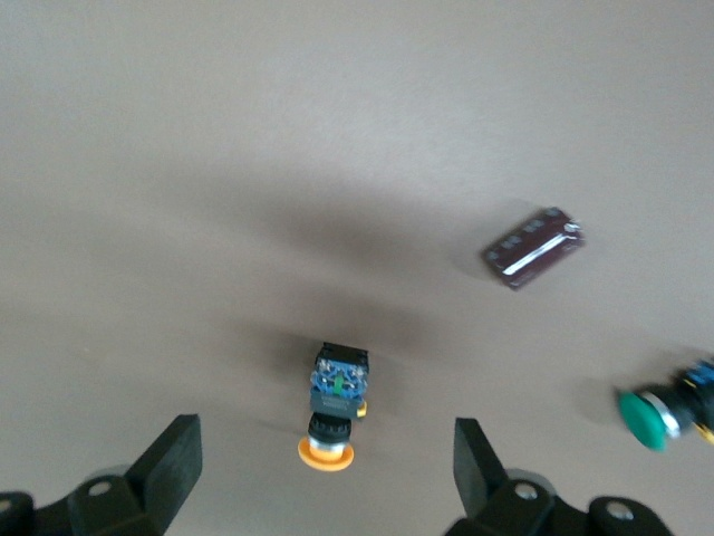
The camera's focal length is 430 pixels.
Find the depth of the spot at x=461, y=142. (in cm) Somewhere near 26.8 cm.
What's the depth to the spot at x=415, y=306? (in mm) The depth is 292 mm.
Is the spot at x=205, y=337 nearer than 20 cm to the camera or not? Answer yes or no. No.
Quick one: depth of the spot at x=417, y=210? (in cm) Somewhere near 27.8 cm.
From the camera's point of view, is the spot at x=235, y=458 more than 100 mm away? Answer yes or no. Yes.
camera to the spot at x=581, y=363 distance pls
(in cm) It's 29.6 cm away.
